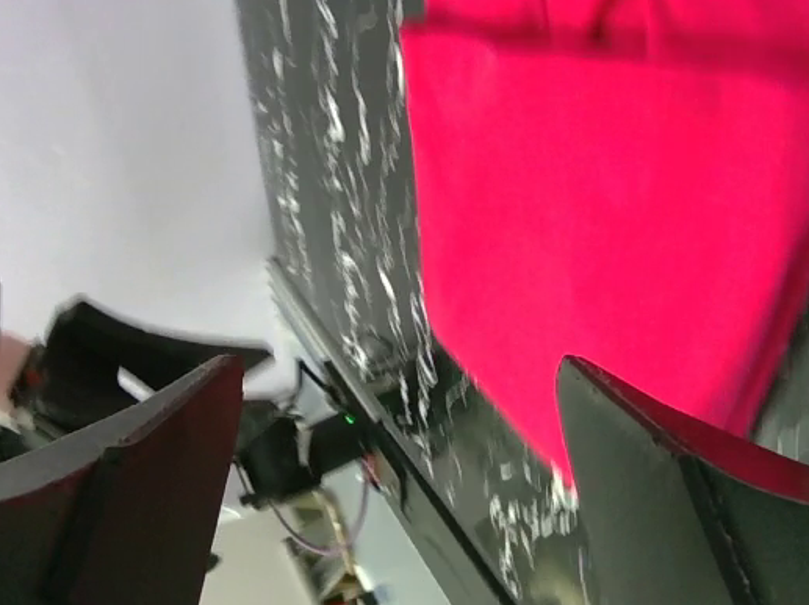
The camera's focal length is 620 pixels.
- Is the magenta cloth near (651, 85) leftward or rightward of the gripper?
- Right.
- How far forward until the jaws are level with the magenta cloth? [centimetres]
- Around 10.1 cm.
